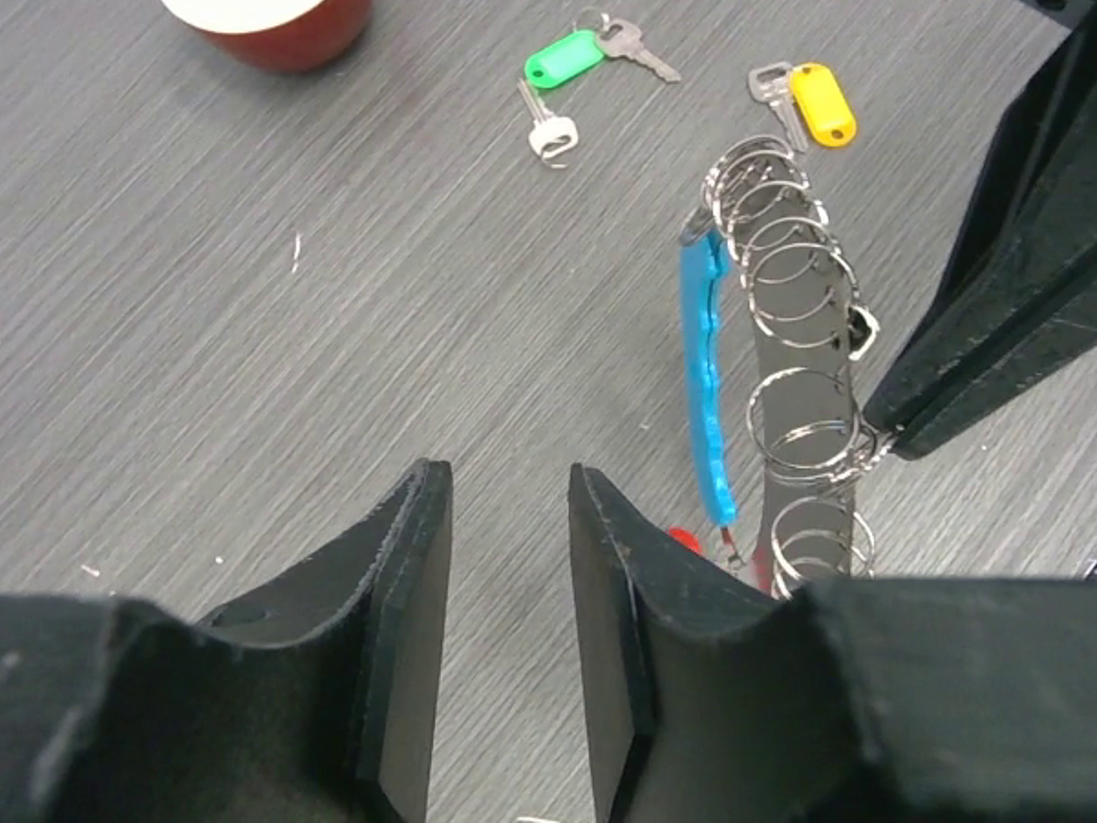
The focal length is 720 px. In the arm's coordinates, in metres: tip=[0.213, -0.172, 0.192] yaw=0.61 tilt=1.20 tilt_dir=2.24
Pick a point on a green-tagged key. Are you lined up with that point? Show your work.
Green-tagged key: pixel (569, 55)
Where the gripper would land, going straight down: (576, 554)
Offset right in the picture ≈ 0.005 m
Offset up in the picture ≈ 0.258 m
Picture right, in the arm's axes = (cos(yaw), sin(yaw)) = (cos(0.61), sin(0.61)) = (0.820, 0.573)
Picture up, in the arm's axes = (-sin(yaw), cos(yaw)) = (-0.573, 0.820)
Move = offset right · picture right + offset up · picture up = 0.005 · (0.820, 0.573) + 0.258 · (-0.573, 0.820) = (-0.144, 0.214) m
Goal = tip + move = (0.213, -0.172) + (-0.144, 0.214) = (0.069, 0.042) m
Distance to move = √((-0.144)² + 0.214²) = 0.258 m
Lined up (within 0.02 m)? 0.258 ≥ 0.02, so no
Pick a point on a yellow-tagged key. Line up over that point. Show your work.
Yellow-tagged key: pixel (818, 92)
Where the gripper would land, going straight down: (576, 554)
Offset right in the picture ≈ 0.127 m
Offset up in the picture ≈ 0.220 m
Picture right, in the arm's axes = (cos(yaw), sin(yaw)) = (cos(0.61), sin(0.61)) = (0.820, 0.573)
Picture up, in the arm's axes = (-sin(yaw), cos(yaw)) = (-0.573, 0.820)
Move = offset right · picture right + offset up · picture up = 0.127 · (0.820, 0.573) + 0.220 · (-0.573, 0.820) = (-0.022, 0.253) m
Goal = tip + move = (0.213, -0.172) + (-0.022, 0.253) = (0.191, 0.081) m
Distance to move = √((-0.022)² + 0.253²) = 0.254 m
Lined up already (within 0.02 m)? 0.254 ≥ 0.02, so no
